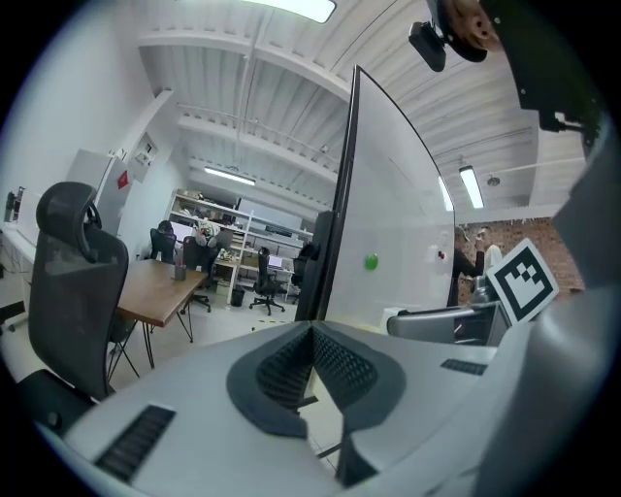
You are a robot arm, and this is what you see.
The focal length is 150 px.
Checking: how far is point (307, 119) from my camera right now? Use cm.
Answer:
184.3 cm
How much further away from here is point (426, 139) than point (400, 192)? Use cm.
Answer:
119.9 cm
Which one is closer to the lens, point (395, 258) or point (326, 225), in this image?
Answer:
point (326, 225)
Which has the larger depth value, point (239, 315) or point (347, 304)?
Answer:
point (239, 315)
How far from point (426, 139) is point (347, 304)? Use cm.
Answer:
274.1 cm
